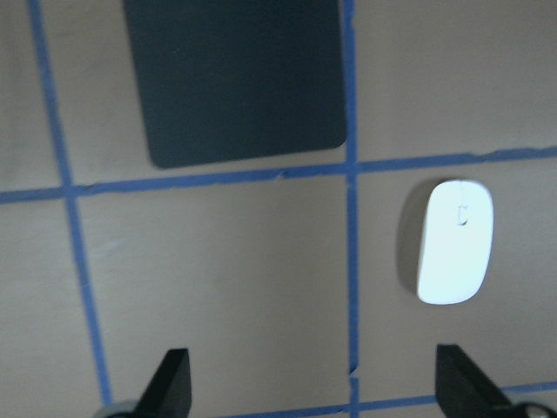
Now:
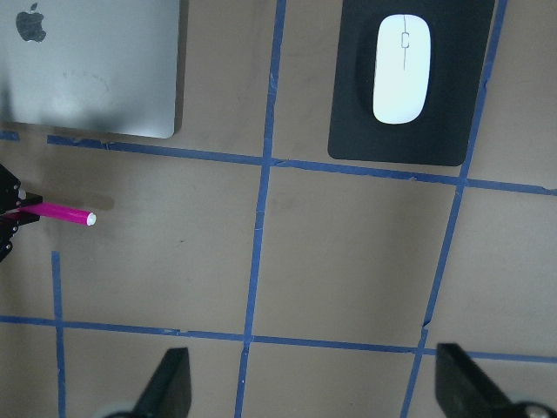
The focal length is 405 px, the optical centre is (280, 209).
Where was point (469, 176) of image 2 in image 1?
[360, 158]
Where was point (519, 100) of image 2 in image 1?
[401, 40]
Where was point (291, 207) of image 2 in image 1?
[123, 246]
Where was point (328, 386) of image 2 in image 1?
out of view
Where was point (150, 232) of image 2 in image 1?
out of view
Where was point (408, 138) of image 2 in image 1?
[258, 121]
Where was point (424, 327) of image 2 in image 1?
[351, 375]
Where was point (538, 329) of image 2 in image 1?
[512, 350]
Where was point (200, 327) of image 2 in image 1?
out of view
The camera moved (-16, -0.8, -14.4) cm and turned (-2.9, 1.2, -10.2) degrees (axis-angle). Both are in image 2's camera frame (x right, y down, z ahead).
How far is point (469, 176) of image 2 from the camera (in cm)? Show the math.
Match in image 1: (360, 158)
Lens distortion: small
With the camera's turn undone = (360, 158) rotated by (2.9, -1.2, 10.2) degrees = (361, 152)
Shift in x = 361 - 469 = -108 px
Pixels from centre = 361 - 280 = 81 px
Depth = (focal length · move right - pixels from centre · move ahead) / shift = (405 · (-16) - 81 · (-14.4)) / (-108) = (-6480 - (-1166.4)) / (-108) = -5313.6 / (-108) = 49.2 cm
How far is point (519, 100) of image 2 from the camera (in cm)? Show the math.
Match in image 1: (401, 40)
Lens distortion: small
With the camera's turn undone = (401, 40) rotated by (2.9, -1.2, 10.2) degrees = (424, 41)
Shift in x = 424 - 519 = -95 px
Pixels from centre = 424 - 280 = 144 px
Depth = (focal length · move right - pixels from centre · move ahead) / shift = (405 · (-16) - 144 · (-14.4)) / (-95) = (-6480 - (-2073.6)) / (-95) = -4406.4 / (-95) = 46.4 cm
